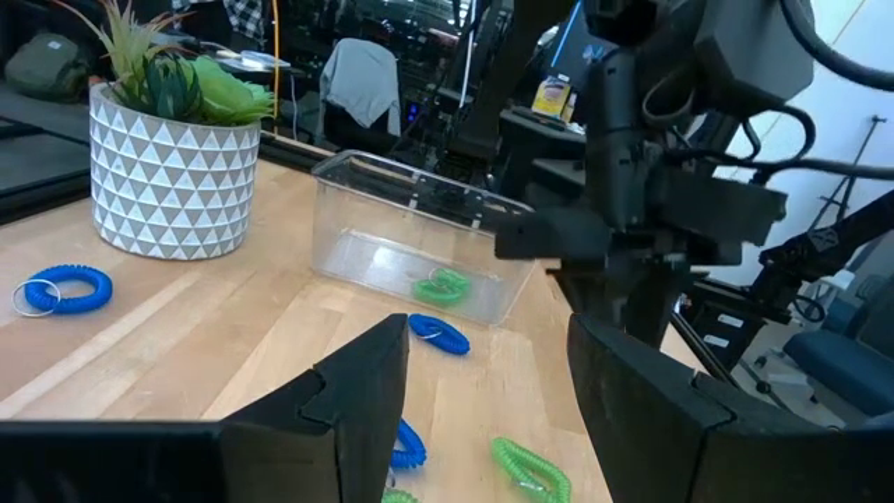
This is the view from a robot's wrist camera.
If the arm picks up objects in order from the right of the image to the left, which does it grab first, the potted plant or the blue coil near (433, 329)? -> the blue coil
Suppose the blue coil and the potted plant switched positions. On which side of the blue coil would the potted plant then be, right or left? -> right
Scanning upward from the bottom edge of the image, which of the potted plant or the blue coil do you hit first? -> the blue coil
